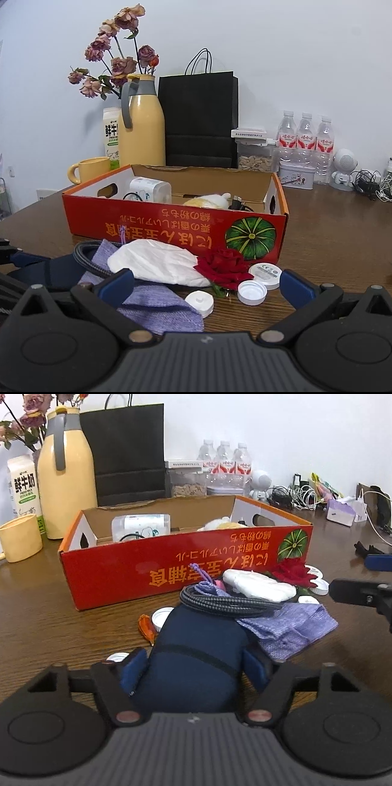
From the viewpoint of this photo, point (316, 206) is four hundred fifty-nine millimetres away.
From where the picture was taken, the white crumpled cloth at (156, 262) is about two hundred fourteen millimetres away.
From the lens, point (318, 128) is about six hundred thirty-three millimetres away.
